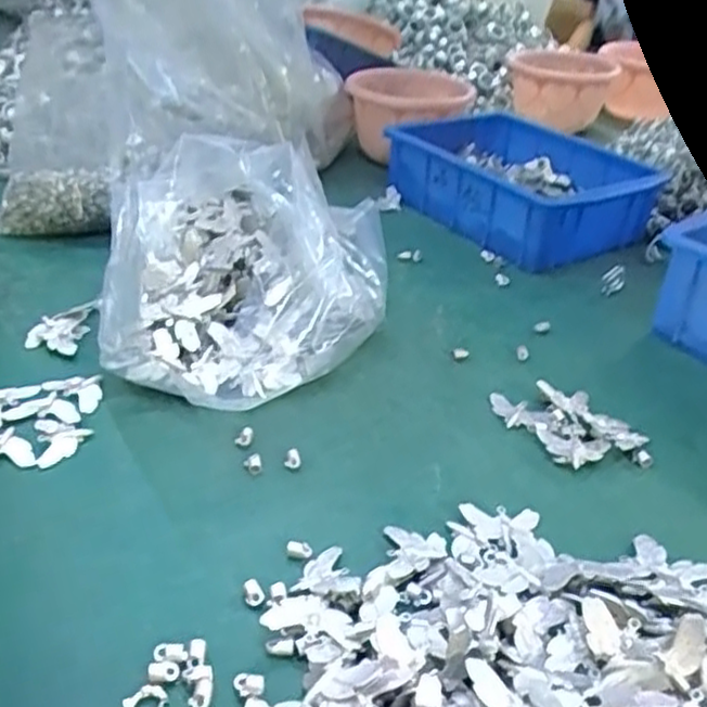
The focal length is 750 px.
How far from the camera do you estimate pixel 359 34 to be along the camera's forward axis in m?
1.005

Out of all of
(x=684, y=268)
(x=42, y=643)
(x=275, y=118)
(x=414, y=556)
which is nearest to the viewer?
(x=42, y=643)

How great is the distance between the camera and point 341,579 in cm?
35.2

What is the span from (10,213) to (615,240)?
1.797 feet

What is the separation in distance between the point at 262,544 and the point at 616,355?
0.320 m

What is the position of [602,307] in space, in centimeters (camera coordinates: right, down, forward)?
(21.0, -3.9, 63.3)

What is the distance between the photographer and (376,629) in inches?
12.82

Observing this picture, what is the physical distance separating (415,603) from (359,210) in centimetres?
44.3

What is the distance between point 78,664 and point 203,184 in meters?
0.367

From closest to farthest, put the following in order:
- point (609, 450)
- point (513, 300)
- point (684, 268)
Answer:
point (609, 450), point (684, 268), point (513, 300)

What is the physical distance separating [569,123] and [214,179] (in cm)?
63.1

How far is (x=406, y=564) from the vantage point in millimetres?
368

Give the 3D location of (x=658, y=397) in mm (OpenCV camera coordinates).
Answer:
(210, 30, 516)

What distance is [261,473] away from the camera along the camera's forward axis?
426 mm

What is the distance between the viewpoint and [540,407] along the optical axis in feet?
1.622

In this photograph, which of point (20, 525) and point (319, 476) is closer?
point (20, 525)

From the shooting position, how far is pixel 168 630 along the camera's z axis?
33.2 centimetres

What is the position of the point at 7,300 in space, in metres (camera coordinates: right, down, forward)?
(-0.257, -0.039, 0.556)

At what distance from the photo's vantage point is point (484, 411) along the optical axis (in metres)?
0.494

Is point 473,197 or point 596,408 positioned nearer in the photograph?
point 596,408

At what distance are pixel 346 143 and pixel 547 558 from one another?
659 millimetres

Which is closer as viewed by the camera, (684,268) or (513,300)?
(684,268)

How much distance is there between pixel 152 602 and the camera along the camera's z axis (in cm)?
34.5
